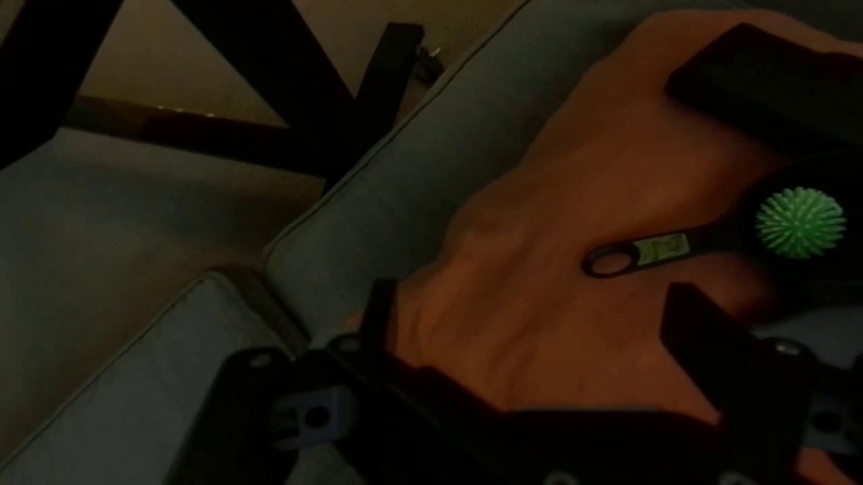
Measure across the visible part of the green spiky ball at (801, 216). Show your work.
Physical span ~ 3.7 cm
Opposite edges: (796, 259), (805, 188)
Apparent span = sqrt((805 - 796)**2 + (259 - 188)**2) = 72 px
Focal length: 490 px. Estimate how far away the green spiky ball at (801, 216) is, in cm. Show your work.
Depth = focal length * physical span / apparent span = 490 * 3.7 / 72 = 25.2 cm
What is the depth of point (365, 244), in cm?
51.3
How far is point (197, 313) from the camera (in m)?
0.505
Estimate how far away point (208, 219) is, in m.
1.075
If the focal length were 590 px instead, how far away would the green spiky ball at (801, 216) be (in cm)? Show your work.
Depth = focal length * physical span / apparent span = 590 * 3.7 / 72 = 30.3 cm
